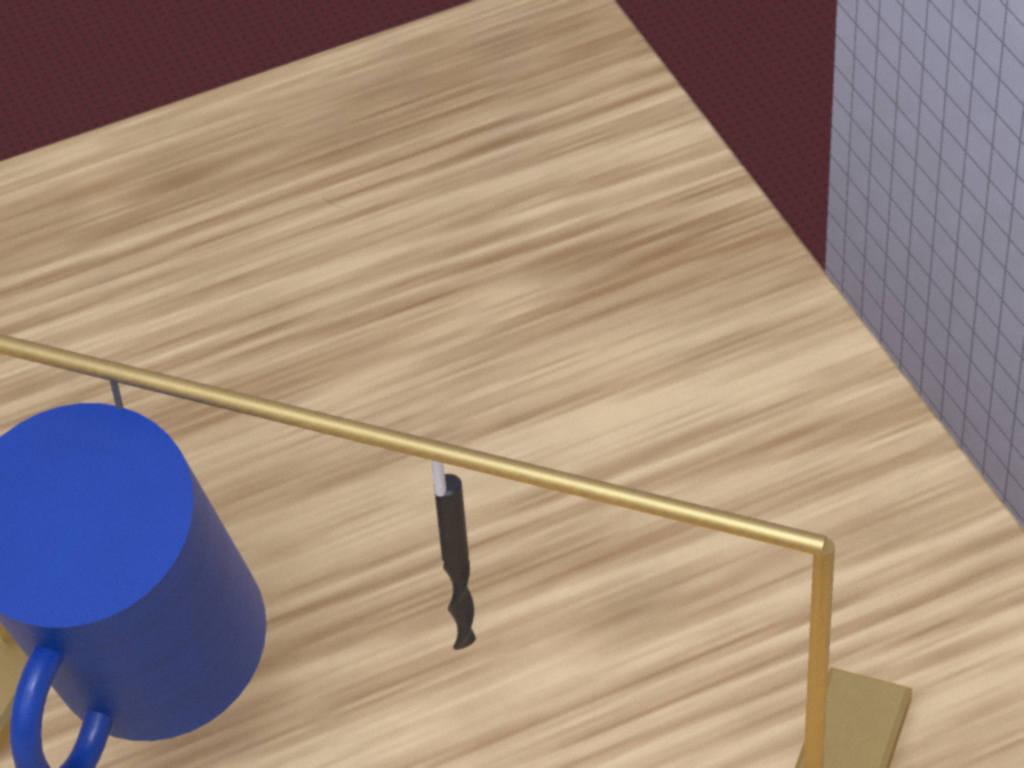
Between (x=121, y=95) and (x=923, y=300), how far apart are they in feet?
4.524

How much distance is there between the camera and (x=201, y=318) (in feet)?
3.778

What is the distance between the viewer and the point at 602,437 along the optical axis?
1.097m

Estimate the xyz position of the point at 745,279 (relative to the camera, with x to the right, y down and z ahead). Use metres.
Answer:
(0.095, -0.043, 1.151)

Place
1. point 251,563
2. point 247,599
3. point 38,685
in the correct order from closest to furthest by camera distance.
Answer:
point 38,685
point 247,599
point 251,563

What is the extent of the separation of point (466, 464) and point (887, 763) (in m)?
0.218

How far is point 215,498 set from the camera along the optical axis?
3.565 ft

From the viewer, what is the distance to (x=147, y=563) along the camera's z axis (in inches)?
34.41

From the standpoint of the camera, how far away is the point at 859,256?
1489mm

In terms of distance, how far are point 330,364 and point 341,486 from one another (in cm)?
6.5

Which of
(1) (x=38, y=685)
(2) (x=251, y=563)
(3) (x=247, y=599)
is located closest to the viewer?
(1) (x=38, y=685)

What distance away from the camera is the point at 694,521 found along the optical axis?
0.835 m

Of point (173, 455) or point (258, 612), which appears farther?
point (258, 612)

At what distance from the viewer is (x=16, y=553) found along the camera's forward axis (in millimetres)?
883

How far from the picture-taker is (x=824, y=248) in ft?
8.133

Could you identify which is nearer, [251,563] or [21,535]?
[21,535]

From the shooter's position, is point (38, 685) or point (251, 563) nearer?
point (38, 685)

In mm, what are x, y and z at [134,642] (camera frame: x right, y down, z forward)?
(-119, 81, 888)

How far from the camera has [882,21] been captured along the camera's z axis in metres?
1.359

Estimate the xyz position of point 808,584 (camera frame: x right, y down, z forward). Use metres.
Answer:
(0.110, 0.074, 1.044)

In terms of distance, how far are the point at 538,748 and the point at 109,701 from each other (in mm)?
162

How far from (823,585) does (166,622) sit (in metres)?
0.209

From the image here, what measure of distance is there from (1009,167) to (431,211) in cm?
28.1
